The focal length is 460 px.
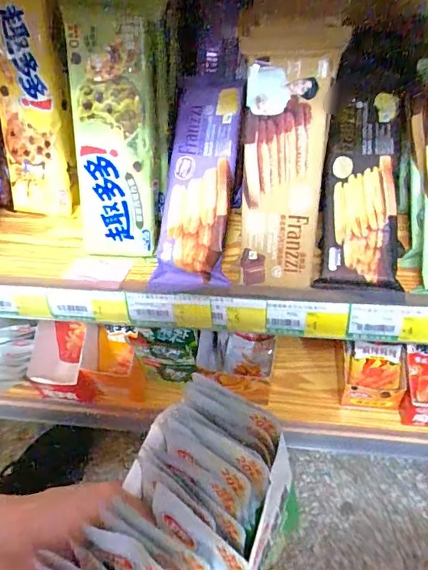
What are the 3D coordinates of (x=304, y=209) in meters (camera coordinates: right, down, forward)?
(0.072, -0.060, 0.366)

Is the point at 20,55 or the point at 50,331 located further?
the point at 50,331

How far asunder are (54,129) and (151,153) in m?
0.107

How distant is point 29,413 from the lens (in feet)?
2.192

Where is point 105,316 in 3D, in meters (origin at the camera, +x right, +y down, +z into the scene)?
(-0.102, 0.030, 0.430)

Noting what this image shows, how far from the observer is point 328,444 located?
61.5 cm

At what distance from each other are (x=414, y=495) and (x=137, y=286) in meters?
0.518

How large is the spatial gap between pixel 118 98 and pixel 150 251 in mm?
134

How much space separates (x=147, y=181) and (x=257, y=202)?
4.02 inches

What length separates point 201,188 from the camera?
0.415 m

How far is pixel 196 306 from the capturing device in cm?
41.0

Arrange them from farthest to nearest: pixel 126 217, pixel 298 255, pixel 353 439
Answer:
pixel 353 439
pixel 126 217
pixel 298 255

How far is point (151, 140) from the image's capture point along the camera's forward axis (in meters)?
0.392

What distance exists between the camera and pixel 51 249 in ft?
1.517

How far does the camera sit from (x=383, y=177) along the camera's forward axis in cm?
39.8

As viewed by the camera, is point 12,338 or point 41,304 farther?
point 12,338

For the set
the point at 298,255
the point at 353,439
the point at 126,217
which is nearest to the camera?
the point at 298,255

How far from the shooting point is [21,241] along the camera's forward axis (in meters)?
0.473

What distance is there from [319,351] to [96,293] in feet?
1.209

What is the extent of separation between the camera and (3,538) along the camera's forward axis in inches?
10.25

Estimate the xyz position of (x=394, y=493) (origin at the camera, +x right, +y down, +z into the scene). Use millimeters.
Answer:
(258, 299, 653)

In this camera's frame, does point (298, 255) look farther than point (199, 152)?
No

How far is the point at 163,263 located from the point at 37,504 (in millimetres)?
214
